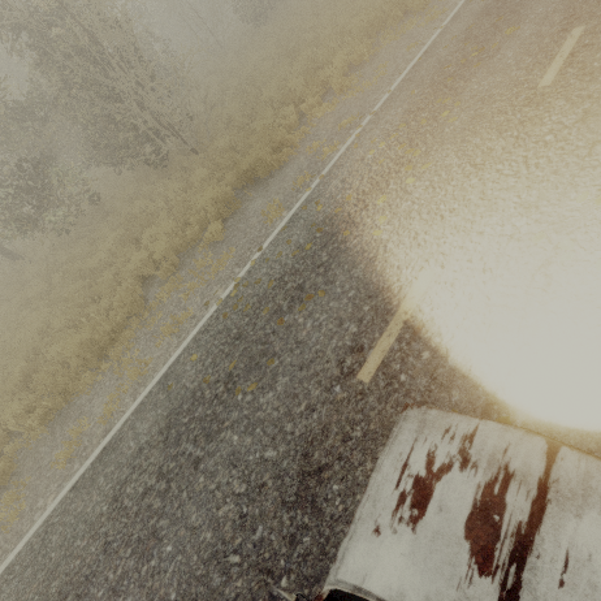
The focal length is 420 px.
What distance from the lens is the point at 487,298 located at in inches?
162

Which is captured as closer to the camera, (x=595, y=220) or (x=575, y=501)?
(x=575, y=501)

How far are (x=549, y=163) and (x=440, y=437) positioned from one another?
3.81 metres

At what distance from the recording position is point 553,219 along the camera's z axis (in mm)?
4193

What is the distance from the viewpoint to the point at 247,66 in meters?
17.6

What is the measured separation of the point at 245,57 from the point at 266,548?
20856mm

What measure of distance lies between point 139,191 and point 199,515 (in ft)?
42.0

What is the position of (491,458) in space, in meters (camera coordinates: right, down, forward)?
(1.10, 0.90, 2.42)

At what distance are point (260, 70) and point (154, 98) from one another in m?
6.26

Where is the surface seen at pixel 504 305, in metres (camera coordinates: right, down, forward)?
(2.00, 0.03, 3.97)

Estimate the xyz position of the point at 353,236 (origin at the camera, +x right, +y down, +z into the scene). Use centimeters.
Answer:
(79, -97, 605)

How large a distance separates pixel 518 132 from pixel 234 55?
21332 millimetres

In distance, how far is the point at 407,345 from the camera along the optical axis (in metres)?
4.34

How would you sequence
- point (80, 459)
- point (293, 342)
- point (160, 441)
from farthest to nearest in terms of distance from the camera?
1. point (80, 459)
2. point (160, 441)
3. point (293, 342)

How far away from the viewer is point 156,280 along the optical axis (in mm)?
9823

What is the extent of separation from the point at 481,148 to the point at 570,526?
4.89m

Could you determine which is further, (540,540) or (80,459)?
(80,459)

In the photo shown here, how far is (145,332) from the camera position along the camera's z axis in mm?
8526

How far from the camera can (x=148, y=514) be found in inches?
201

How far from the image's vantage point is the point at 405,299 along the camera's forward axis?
4.72 metres

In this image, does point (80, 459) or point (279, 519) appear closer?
point (279, 519)

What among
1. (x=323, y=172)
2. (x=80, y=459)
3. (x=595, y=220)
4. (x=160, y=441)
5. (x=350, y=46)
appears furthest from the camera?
(x=350, y=46)

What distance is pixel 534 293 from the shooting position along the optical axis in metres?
3.85
